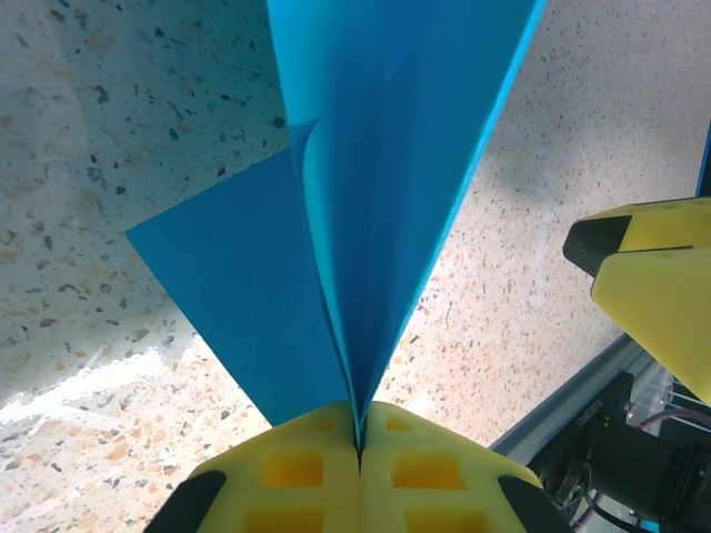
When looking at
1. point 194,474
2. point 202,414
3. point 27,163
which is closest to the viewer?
point 194,474

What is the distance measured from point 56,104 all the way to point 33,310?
0.05 m

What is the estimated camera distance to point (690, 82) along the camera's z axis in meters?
0.39

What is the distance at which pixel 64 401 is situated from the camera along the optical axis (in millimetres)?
105

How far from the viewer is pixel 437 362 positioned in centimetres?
21.0

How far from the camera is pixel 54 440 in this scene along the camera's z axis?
106 mm

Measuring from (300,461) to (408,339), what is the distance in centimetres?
12.5

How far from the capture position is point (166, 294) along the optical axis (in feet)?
0.38

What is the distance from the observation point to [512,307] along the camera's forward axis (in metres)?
0.25

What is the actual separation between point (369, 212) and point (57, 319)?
7.8 centimetres

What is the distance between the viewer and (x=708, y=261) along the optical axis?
106 millimetres

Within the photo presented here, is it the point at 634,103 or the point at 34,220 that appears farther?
the point at 634,103

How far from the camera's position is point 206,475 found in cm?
6.2

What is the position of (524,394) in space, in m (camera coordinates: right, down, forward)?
(0.114, 0.086, 0.289)

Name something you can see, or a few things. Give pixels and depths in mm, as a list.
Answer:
- paper (378, 167): 87 mm

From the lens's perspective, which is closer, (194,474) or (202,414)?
(194,474)

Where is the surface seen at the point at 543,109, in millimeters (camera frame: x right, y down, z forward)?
(100, -83, 228)

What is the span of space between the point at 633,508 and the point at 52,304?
0.42 metres
